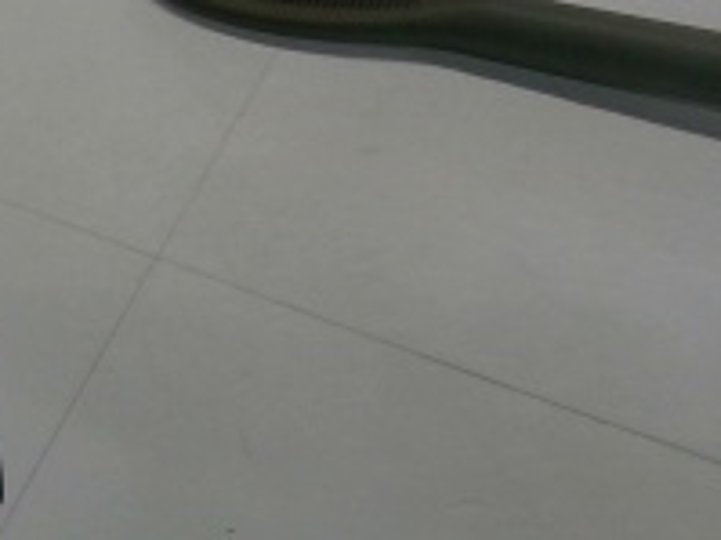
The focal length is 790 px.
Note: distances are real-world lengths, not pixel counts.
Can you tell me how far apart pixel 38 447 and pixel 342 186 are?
4.20 inches

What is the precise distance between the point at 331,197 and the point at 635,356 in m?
0.090

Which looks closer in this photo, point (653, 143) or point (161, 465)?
point (161, 465)

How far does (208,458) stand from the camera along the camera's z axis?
18.8cm

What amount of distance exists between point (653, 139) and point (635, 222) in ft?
0.092

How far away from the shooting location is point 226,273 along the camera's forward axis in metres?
0.212

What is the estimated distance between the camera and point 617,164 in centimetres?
22.4

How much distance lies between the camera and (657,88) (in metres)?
0.225

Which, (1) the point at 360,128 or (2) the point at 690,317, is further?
(1) the point at 360,128

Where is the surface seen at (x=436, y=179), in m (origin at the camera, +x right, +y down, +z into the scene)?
(0.021, -0.025, 0.224)

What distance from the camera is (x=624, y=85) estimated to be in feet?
0.747

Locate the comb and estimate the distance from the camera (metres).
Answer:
(483,1), 0.235 metres

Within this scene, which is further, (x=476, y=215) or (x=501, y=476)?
(x=476, y=215)

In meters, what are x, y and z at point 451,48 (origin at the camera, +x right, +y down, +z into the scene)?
(0.026, -0.065, 0.240)

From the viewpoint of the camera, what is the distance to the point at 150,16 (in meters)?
0.256

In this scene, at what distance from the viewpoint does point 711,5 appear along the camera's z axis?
25.0 centimetres

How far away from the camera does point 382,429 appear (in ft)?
0.626

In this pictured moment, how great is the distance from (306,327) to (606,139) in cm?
10.1
